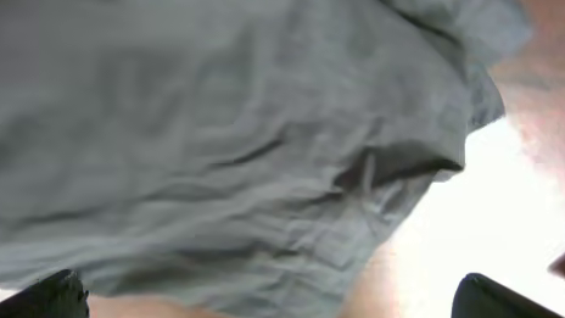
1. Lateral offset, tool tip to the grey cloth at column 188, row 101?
Just about 0.060 meters to the left.
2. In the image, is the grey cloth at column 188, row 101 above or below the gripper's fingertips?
The grey cloth at column 188, row 101 appears above the gripper's fingertips in the image.
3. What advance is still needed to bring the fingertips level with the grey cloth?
0.201 meters forward.
